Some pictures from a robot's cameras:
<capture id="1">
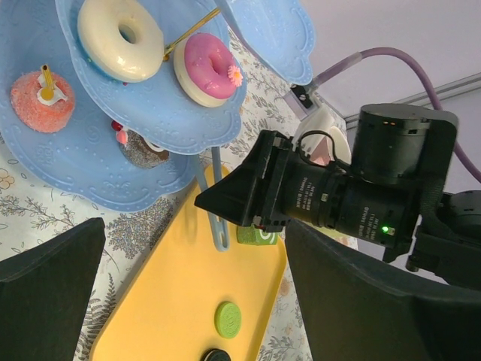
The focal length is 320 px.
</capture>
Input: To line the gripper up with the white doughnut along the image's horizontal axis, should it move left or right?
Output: left
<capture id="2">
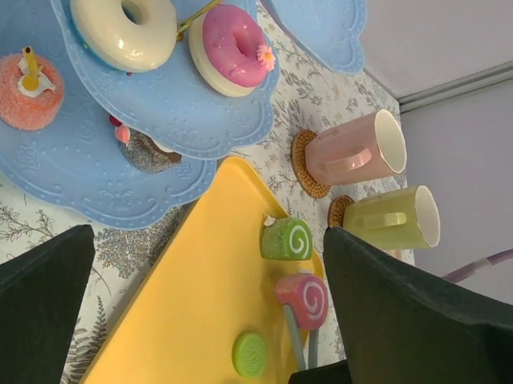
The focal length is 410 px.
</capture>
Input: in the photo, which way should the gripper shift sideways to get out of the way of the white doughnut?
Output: right
